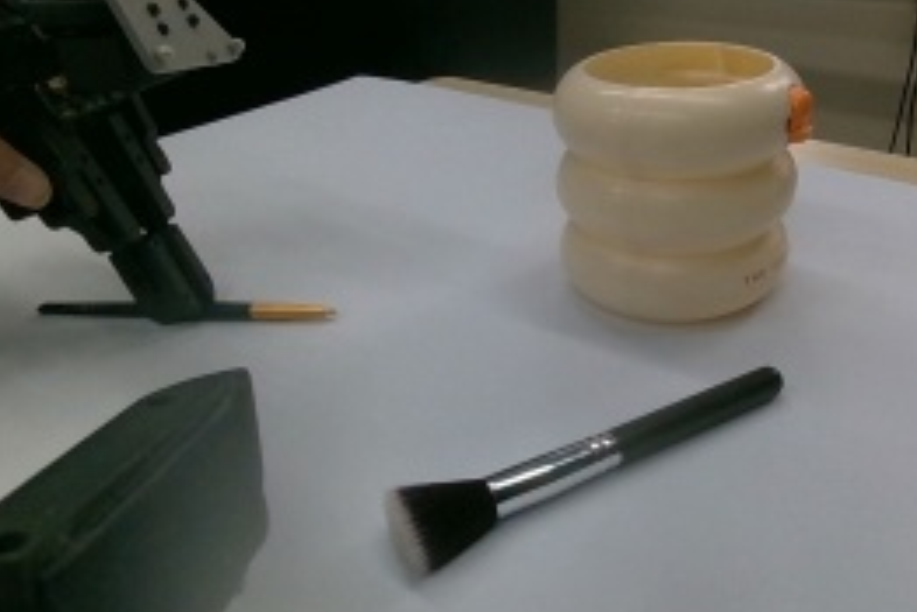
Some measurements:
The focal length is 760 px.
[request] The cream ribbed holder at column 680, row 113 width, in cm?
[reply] Something like 10 cm.
